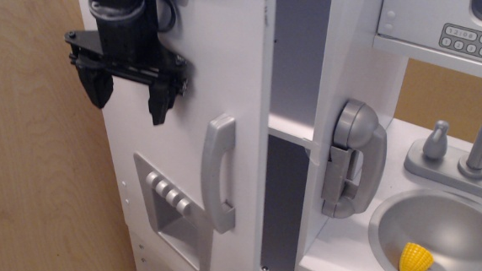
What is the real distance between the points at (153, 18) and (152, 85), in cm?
5.2
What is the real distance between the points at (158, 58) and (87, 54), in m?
0.063
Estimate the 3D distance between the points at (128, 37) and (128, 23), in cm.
1.6
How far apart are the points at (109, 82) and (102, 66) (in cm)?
3.6
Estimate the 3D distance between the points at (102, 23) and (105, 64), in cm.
5.1
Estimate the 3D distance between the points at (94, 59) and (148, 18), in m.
0.061
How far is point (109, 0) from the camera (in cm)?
35.5
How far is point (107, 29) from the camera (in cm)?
37.8
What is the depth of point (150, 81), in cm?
41.7
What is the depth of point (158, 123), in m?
0.445
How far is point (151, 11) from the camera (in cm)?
39.6
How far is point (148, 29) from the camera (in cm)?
40.2
